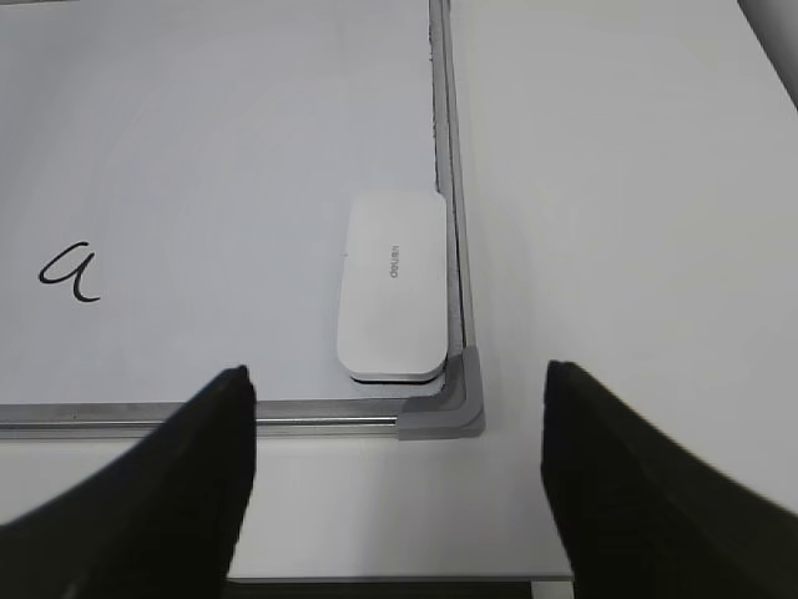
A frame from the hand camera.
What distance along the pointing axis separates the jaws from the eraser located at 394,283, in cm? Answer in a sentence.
In the gripper's forward direction, the gap from the tips to the eraser located at 394,283 measures 21.3 cm.
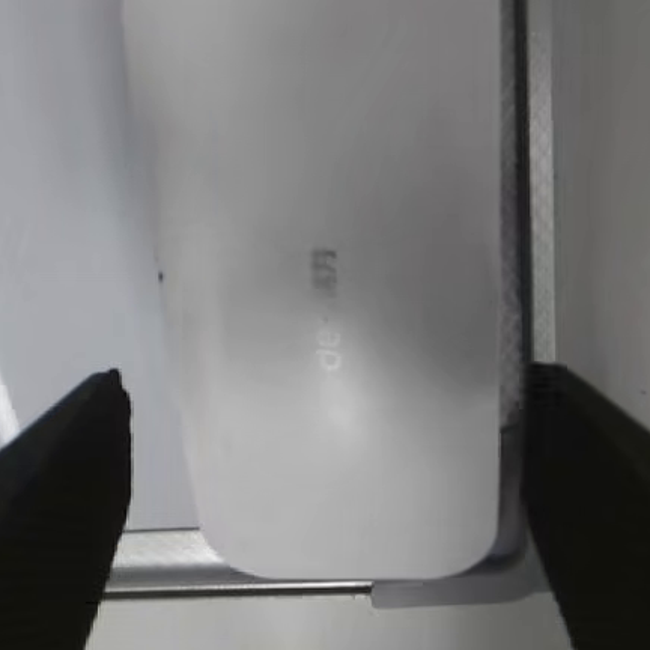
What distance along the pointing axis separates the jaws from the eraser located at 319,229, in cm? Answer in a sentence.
In the gripper's forward direction, the gap from the tips to the eraser located at 319,229 measures 1.9 cm.
